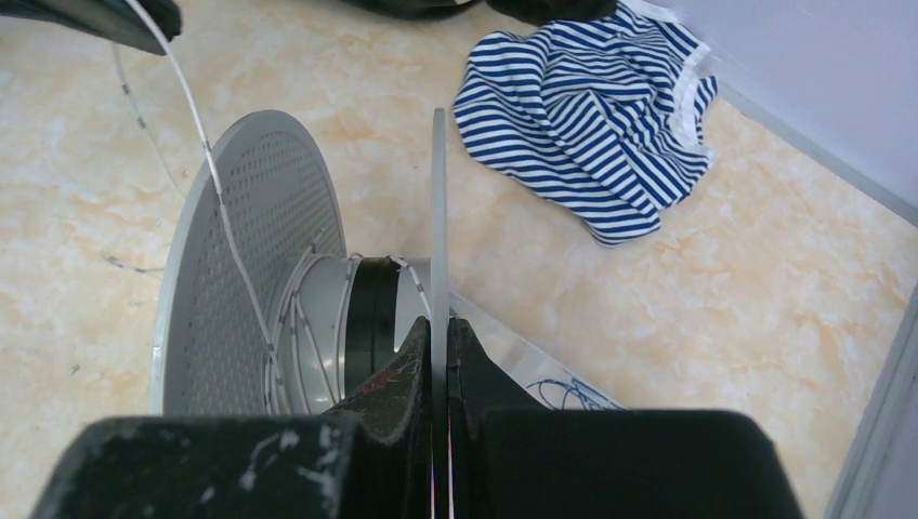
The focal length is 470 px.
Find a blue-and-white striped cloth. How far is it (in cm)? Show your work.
Pixel: (585, 97)
Opposite edges: (494, 32), (703, 173)
Apparent size = √((703 - 494)² + (173 - 32)²) = 252 px
Physical size ≈ 22.6 cm
Distance from the camera = focal length · physical size / apparent size = 470 · 22.6 / 252 = 42.2 cm
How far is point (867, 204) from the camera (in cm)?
47.0
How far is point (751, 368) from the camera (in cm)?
42.3
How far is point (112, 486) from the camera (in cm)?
3.1
